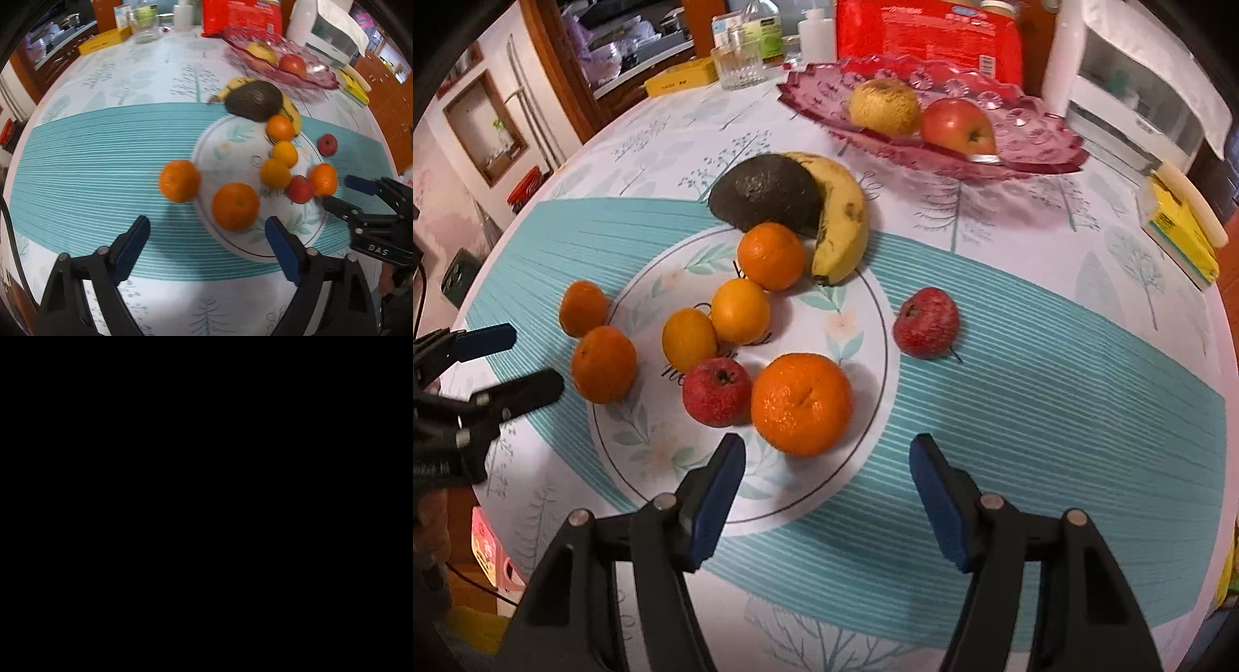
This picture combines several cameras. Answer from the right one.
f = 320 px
Q: What's the camera depth reading for the big orange located at 800,404?
A: Looks like 5 in.
Q: Depth of the white floral plate located at 661,449 from the viewer?
A: The camera is 6 in from the white floral plate located at 661,449.
Q: Measure the white floral plate located at 661,449 to the round table located at 1085,388, straight line.
A: Approximately 10 in.
Q: Let me know the depth of point 1032,430.
A: Around 6 in.
Q: Work out which of point 735,300 and the small red apple located at 715,392 is closer to the camera.
A: the small red apple located at 715,392
Q: What is the distance between point 978,439 and the small red apple located at 715,392, measured point to point?
A: Straight line: 5 in.
